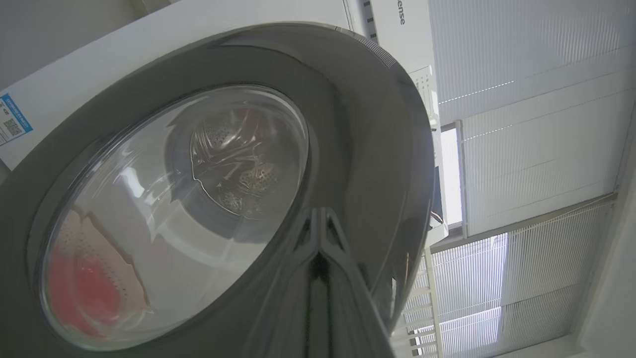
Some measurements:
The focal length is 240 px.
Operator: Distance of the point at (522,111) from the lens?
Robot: 4.2 feet.
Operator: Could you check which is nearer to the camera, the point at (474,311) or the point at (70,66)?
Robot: The point at (70,66).
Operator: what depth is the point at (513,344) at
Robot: 6.5 feet.
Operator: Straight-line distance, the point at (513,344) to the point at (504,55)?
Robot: 7.6 feet.
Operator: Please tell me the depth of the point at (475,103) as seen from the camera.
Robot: 4.1 feet.
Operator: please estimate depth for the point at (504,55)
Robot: 3.8 feet.
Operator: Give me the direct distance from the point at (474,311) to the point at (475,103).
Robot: 5.2 feet.
